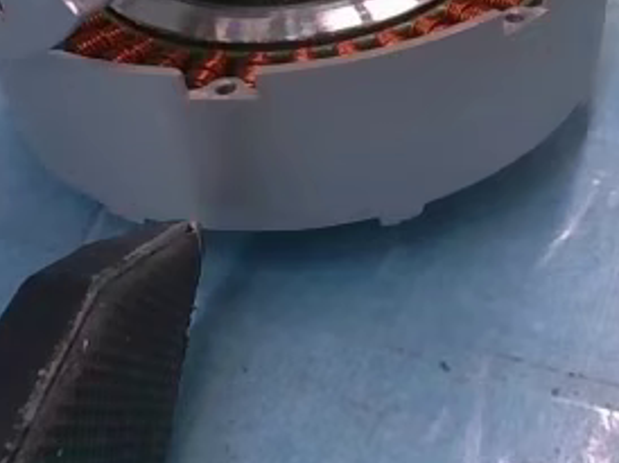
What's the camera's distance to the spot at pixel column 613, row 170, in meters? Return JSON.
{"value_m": 0.126}

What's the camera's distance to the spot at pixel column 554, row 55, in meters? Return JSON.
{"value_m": 0.108}

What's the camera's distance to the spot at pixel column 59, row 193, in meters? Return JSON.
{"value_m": 0.136}

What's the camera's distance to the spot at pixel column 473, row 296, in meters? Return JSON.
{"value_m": 0.112}

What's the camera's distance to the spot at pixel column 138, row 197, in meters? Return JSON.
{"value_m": 0.113}

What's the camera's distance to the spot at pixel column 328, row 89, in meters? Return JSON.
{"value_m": 0.096}

